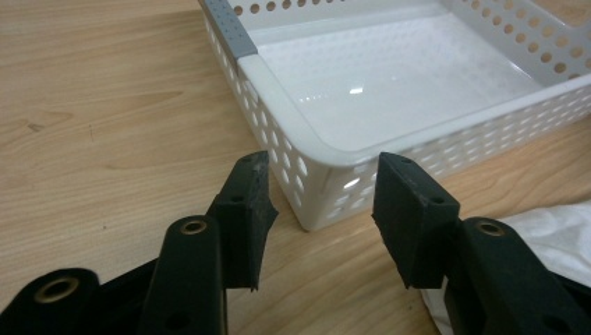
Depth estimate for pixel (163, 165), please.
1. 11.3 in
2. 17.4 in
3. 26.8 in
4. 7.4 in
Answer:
4
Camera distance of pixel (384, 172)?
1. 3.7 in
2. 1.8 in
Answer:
1
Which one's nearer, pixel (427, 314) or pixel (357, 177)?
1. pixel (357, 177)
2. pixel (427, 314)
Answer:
1
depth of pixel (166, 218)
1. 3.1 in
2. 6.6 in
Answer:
2
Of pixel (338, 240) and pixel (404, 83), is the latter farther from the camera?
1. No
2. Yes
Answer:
2
